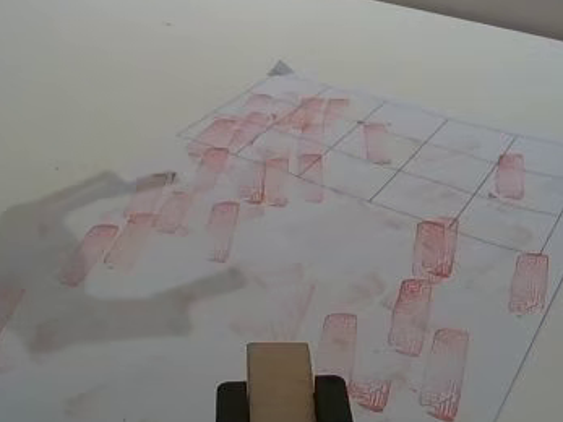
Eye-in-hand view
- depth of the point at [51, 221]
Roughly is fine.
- 28 cm
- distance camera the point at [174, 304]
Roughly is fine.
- 24 cm
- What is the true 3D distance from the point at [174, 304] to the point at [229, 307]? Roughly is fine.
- 2 cm
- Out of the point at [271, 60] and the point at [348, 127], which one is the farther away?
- The point at [271, 60]
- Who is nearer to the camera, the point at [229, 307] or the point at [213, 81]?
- The point at [229, 307]
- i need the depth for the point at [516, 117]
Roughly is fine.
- 36 cm
